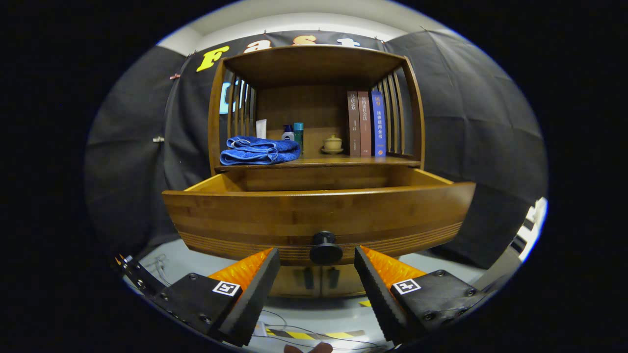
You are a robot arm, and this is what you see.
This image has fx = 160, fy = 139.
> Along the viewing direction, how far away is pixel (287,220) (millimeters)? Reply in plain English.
The photo places pixel (287,220) at a depth of 177 millimetres.
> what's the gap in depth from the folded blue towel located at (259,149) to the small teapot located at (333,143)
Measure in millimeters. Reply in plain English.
How much farther the small teapot located at (333,143) is than the folded blue towel located at (259,149) from the camera: 212 millimetres.
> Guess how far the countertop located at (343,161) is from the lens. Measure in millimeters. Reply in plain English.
In camera coordinates, the countertop located at (343,161) has a depth of 364 millimetres.
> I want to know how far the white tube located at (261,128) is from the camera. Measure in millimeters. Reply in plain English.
The camera is separated from the white tube located at (261,128) by 566 millimetres.
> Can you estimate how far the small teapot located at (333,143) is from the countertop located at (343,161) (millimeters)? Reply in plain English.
A straight line from the countertop located at (343,161) to the small teapot located at (333,143) would be 241 millimetres long.
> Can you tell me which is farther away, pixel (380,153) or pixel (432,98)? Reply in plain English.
Looking at pixel (380,153) and pixel (432,98), the one further back is pixel (432,98).
